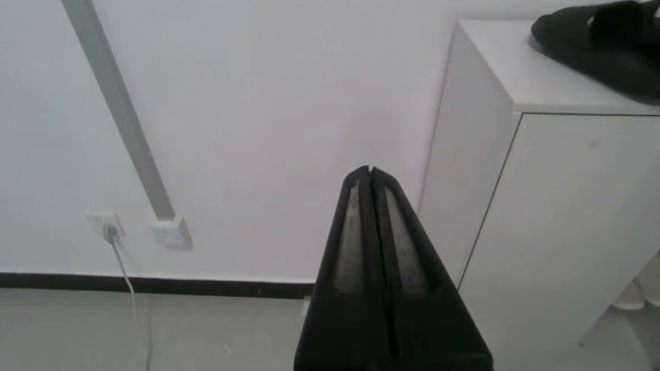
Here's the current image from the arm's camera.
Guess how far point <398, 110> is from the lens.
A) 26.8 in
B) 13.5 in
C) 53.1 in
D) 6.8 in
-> A
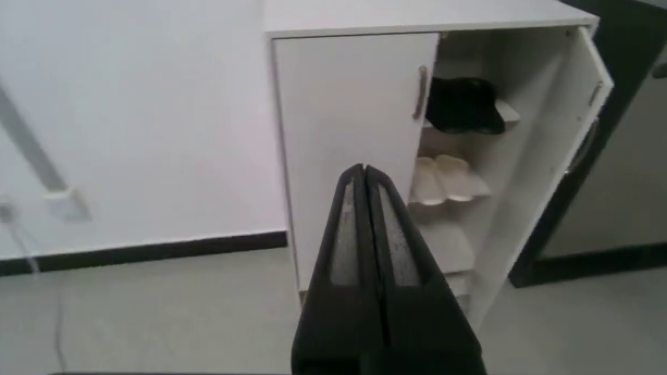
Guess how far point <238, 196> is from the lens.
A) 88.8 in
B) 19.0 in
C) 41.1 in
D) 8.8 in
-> C
